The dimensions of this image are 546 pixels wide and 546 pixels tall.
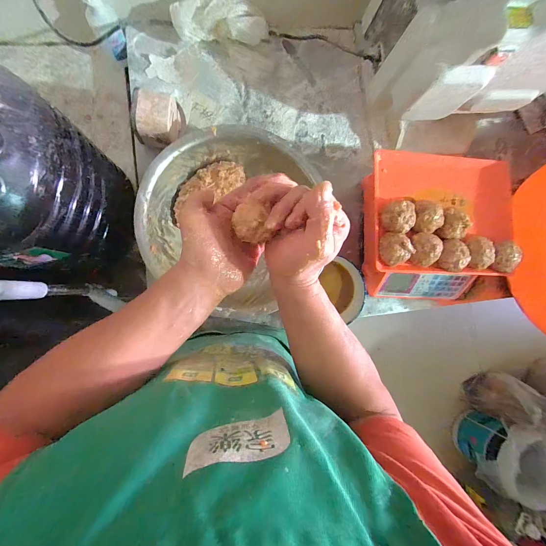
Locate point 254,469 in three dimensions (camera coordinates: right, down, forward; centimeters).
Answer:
(-1.2, 12.2, 17.0)

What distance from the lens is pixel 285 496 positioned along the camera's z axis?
15.7 centimetres

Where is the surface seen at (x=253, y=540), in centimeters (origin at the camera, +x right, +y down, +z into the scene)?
(-0.9, 13.0, 13.3)

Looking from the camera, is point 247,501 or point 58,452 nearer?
point 247,501

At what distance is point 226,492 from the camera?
0.501ft

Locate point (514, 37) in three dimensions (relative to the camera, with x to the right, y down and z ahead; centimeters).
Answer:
(35.6, -34.7, 40.3)

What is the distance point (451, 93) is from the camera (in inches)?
19.57

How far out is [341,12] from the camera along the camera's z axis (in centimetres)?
63.8

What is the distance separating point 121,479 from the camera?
0.160m

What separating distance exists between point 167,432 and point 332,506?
0.117m

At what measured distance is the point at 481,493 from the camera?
1.463 meters

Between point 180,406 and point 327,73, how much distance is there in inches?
30.04

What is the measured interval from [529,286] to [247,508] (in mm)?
748

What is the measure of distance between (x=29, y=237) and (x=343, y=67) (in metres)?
0.737

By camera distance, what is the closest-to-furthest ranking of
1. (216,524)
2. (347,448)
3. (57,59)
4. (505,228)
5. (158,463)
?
(216,524) → (158,463) → (347,448) → (505,228) → (57,59)

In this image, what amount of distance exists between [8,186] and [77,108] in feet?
1.447

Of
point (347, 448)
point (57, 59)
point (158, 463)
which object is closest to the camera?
point (158, 463)

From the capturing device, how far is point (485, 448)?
4.479 feet

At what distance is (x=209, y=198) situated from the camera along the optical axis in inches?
12.35

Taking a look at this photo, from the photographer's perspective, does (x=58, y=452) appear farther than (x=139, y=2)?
No

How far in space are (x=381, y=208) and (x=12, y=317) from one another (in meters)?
1.027

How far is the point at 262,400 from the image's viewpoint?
0.789 ft

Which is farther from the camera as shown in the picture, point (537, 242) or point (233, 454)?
point (537, 242)
